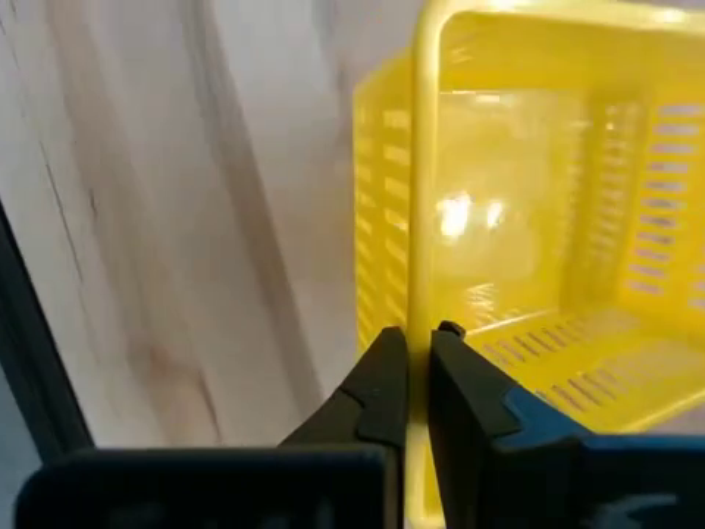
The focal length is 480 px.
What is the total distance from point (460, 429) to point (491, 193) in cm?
13.9

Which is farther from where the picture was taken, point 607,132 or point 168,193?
point 607,132

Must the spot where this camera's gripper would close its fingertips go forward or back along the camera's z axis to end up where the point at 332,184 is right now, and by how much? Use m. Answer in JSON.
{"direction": "forward", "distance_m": 0.073}

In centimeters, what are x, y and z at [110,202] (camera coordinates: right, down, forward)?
(-8.8, -2.3, 17.4)

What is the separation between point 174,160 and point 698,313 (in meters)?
0.217

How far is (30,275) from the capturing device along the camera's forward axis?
0.575 ft

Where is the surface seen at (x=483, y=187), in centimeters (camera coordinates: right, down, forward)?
(5.3, -3.1, 19.1)

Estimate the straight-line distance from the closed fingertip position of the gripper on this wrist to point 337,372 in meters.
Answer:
0.089

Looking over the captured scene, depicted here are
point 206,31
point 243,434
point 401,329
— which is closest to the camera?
point 401,329

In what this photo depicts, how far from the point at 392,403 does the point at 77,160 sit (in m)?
0.157

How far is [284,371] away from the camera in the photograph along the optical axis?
0.190m

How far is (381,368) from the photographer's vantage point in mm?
82

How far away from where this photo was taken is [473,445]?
65 millimetres

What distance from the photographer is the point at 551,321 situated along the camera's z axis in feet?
0.682

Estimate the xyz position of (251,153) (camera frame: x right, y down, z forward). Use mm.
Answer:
(-37, -41, 177)

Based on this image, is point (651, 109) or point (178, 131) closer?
point (178, 131)

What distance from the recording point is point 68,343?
18.0 centimetres

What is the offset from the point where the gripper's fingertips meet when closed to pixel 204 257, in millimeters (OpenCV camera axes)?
(-69, -21, 72)

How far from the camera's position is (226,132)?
17.5 centimetres

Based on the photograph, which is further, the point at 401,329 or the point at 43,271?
the point at 43,271

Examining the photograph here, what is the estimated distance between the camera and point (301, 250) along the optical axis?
7.24 inches

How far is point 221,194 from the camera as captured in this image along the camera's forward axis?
17.8 centimetres

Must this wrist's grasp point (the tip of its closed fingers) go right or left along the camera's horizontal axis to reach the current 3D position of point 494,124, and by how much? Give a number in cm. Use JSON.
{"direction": "right", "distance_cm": 4.2}

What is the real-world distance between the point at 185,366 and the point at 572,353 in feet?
0.499

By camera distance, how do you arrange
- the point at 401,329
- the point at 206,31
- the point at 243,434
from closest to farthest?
the point at 401,329, the point at 206,31, the point at 243,434

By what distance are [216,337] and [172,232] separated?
4.3 cm

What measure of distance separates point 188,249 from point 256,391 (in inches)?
2.42
